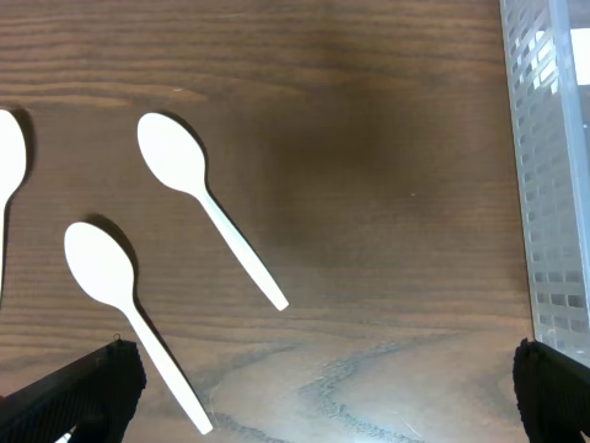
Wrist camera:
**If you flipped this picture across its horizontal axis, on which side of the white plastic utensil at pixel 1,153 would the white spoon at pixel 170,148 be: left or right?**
right

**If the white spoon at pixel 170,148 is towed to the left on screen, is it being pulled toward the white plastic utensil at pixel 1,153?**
yes

